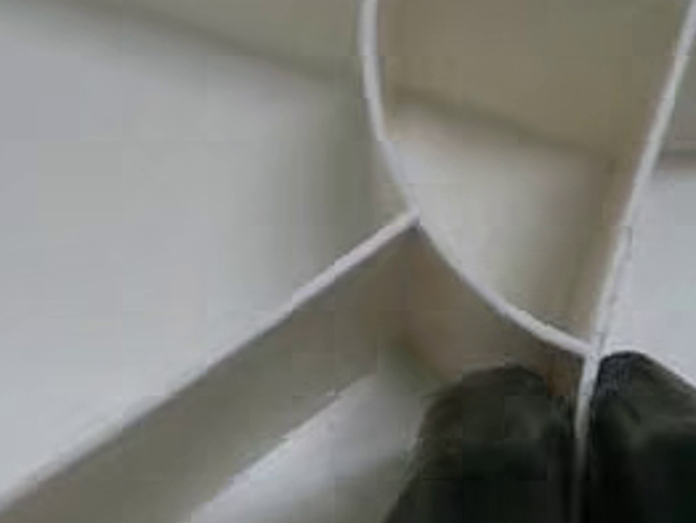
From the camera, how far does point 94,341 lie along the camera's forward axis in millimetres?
119

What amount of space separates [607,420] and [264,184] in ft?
0.19

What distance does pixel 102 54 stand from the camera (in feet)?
0.44

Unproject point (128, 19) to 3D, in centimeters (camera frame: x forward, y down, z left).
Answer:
(13.6, -2.9, 2.6)

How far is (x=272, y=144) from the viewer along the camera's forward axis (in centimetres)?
12.8

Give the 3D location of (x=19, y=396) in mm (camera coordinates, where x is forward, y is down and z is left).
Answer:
(116, 14, 34)

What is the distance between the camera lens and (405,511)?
75 millimetres

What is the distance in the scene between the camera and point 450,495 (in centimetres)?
7.1

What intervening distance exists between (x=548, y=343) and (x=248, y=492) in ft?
0.13

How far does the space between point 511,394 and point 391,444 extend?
0.090ft

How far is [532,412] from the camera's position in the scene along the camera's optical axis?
0.08m

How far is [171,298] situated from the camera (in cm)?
12.0

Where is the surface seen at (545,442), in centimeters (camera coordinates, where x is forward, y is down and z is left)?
(7.8, 1.3, -1.5)

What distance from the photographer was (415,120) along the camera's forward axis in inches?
4.98

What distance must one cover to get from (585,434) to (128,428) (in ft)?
0.14

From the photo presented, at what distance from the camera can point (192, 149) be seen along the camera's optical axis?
129mm

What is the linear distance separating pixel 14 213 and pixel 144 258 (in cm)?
1.6
